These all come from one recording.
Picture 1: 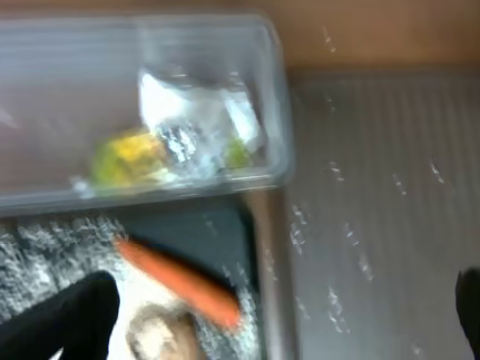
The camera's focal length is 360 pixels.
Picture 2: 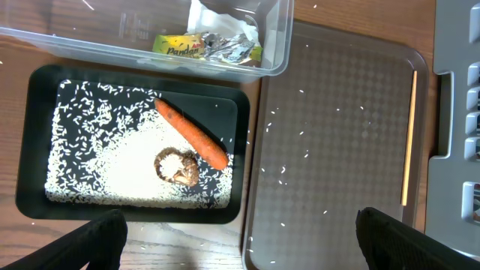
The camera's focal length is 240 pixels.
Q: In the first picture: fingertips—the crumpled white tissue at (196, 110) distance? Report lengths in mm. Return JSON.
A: {"answer_mm": 284}
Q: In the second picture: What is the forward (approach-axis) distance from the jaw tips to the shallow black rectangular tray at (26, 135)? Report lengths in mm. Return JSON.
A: {"answer_mm": 201}
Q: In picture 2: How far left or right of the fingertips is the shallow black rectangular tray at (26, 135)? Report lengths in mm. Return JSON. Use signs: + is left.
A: {"left_mm": 271}
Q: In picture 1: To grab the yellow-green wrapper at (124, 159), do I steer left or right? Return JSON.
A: {"answer": "left"}
